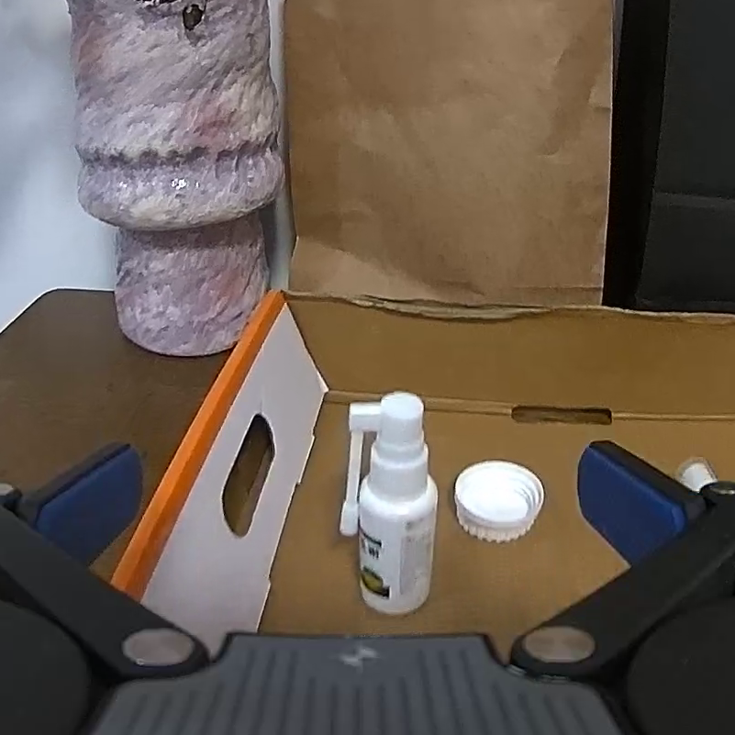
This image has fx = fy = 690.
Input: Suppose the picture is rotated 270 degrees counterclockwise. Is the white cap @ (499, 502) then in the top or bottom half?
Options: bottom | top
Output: bottom
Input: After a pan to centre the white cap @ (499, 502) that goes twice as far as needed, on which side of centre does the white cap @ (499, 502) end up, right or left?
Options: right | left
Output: left
